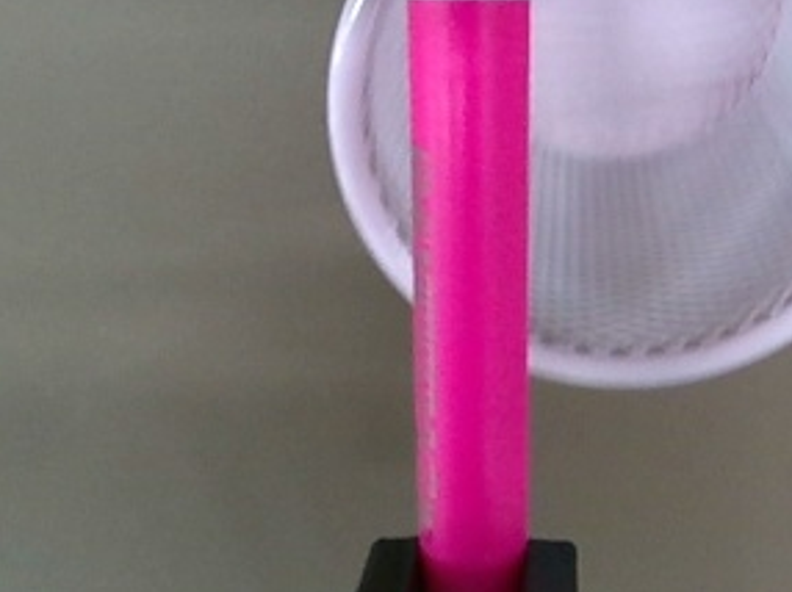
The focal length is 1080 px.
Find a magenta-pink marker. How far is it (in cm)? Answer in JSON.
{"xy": [469, 1], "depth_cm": 12.5}
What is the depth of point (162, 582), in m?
0.311
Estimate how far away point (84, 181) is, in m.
0.264
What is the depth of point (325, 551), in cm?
30.7
